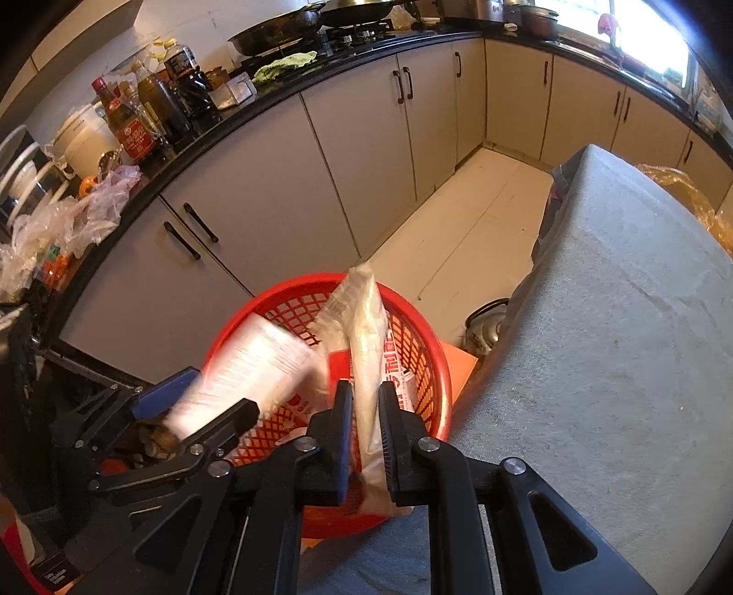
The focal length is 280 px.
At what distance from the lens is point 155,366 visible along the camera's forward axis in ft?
1.962

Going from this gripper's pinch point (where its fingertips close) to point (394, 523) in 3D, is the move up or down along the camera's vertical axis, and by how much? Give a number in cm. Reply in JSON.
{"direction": "down", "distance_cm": 9.5}

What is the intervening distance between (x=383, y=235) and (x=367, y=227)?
14.1cm

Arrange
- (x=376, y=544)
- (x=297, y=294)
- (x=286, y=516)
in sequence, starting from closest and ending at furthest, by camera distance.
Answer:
(x=286, y=516) < (x=376, y=544) < (x=297, y=294)

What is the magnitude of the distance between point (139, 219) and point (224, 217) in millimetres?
207

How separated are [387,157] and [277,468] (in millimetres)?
999

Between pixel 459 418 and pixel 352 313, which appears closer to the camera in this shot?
pixel 352 313

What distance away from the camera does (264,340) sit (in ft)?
0.627

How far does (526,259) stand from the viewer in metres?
1.003

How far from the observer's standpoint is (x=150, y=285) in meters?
0.491

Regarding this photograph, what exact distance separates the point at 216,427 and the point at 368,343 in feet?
0.292

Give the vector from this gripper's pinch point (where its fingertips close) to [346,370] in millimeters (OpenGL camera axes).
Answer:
(-8, 9, -8)

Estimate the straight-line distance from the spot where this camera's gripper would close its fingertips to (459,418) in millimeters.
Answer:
86

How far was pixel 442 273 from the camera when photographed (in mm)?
1058

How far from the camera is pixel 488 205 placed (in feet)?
3.827

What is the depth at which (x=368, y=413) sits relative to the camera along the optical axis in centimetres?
10.6

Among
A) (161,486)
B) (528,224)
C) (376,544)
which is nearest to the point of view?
(161,486)

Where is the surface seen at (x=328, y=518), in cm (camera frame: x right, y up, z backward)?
(-2.1, -13.5, -15.0)

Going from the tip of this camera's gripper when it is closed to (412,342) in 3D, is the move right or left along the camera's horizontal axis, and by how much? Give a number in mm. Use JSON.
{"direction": "right", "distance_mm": 38}

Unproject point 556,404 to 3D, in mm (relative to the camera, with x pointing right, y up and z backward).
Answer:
(134, -61, -152)

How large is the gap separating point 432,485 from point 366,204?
3.200ft

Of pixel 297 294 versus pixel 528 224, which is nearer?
pixel 297 294

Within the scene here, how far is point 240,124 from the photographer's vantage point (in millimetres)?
446

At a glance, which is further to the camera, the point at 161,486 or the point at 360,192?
the point at 360,192

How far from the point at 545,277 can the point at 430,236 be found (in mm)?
1008

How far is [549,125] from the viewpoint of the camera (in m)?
0.942

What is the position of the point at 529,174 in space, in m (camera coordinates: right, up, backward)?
(0.937, 0.784, -1.212)
